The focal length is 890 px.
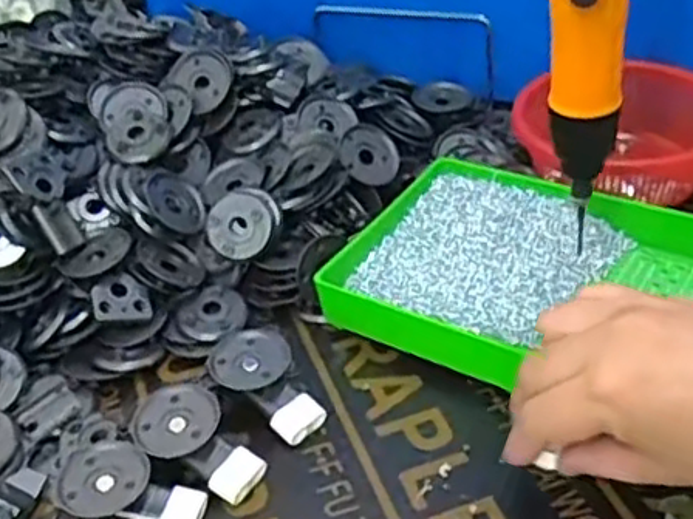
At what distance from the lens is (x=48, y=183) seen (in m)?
0.52

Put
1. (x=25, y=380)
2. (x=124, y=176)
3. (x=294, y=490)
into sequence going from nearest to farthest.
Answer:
(x=294, y=490) < (x=25, y=380) < (x=124, y=176)

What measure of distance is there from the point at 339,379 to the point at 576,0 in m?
0.24

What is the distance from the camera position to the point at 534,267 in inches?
20.38

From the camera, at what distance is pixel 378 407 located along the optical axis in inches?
18.80

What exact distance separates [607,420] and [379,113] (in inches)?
12.74

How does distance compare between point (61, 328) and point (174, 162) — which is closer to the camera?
point (61, 328)

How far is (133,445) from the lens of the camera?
1.429 ft

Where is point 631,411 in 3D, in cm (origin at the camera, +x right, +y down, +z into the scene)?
(11.0, 5.8, 34.0)

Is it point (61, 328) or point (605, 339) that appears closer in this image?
point (605, 339)

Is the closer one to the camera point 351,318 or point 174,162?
point 351,318

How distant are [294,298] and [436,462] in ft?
0.46

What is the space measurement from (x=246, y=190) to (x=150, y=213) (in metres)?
0.06

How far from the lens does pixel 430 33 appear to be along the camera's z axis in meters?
0.70

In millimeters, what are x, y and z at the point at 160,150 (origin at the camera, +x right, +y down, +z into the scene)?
(-119, -70, 570)

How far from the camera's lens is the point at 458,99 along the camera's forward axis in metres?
0.65

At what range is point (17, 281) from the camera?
521 mm

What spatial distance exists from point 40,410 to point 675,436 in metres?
0.32

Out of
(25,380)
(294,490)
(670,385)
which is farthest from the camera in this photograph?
(25,380)

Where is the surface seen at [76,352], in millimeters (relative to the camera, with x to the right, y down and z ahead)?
(-156, 54, 515)

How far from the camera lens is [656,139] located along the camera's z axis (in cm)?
63.1

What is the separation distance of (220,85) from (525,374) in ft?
0.99

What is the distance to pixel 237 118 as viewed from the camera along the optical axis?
0.59 m
